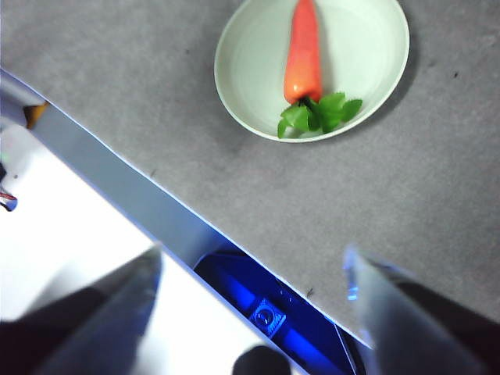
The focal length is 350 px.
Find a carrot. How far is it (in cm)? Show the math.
Pixel: (302, 73)
Edges: (288, 52), (318, 50)
Apparent size = √((318 − 288)² + (52 − 50)²) = 30 px
True size ≈ 3.0 cm
Depth = focal length × true size / apparent size = 350 × 3.0 / 30 = 35.0 cm
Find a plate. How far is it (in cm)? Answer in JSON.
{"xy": [363, 33], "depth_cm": 37.2}
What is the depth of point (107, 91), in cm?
45.8
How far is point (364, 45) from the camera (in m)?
0.370
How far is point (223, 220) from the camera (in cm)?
36.6
